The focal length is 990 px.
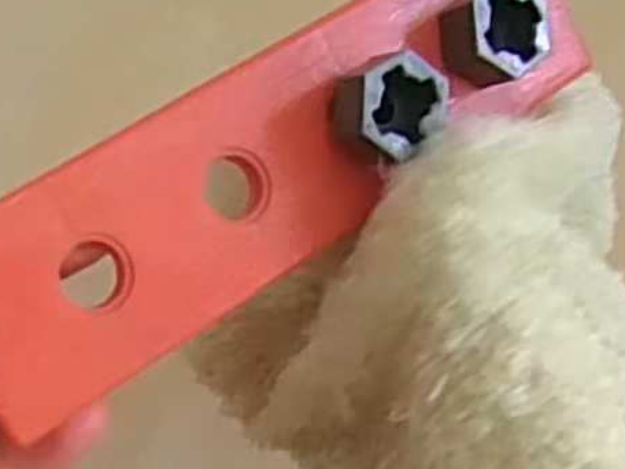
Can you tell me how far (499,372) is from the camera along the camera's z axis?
7.23 inches

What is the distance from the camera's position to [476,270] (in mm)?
182

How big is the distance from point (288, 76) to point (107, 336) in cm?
6.0

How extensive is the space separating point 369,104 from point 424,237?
0.026 metres

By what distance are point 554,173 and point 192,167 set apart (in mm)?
70

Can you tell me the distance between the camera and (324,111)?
0.194 m

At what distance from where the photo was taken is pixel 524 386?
0.184 metres

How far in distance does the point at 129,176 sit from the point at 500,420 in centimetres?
8.1

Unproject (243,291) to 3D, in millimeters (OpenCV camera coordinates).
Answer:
(-13, 11, 186)

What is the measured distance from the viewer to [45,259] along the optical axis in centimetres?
16.8

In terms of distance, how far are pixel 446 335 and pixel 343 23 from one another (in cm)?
6.3

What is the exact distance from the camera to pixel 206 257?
0.600 ft

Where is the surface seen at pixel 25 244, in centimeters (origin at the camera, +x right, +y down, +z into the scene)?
(-4.9, 0.2, 16.7)

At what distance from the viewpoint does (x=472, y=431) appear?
0.613 ft

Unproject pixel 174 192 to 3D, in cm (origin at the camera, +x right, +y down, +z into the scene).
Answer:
(-2.5, -0.8, 18.0)

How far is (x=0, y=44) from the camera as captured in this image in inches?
17.68

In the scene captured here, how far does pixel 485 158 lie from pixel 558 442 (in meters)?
0.053

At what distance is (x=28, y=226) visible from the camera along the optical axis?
167 millimetres
